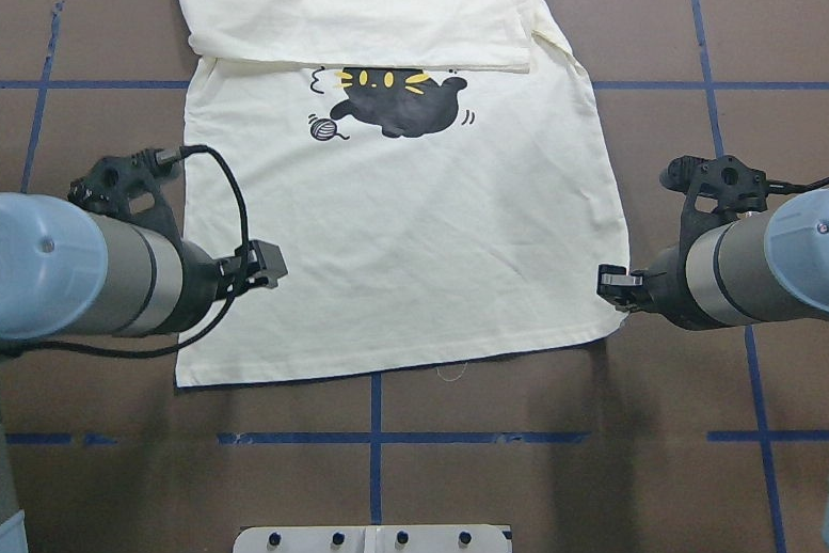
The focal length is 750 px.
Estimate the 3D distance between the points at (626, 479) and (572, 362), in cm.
12.3
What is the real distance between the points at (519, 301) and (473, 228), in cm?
9.4
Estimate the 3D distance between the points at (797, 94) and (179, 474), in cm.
81.7
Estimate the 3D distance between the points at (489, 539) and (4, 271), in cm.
52.9
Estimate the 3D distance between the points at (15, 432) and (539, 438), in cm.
53.3
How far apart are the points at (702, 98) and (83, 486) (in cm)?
80.3
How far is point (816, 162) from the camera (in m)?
0.86
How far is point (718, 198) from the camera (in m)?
0.60
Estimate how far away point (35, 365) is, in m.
0.78
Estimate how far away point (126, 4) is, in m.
0.93
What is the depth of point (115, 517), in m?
0.73
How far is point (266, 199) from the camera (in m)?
0.85
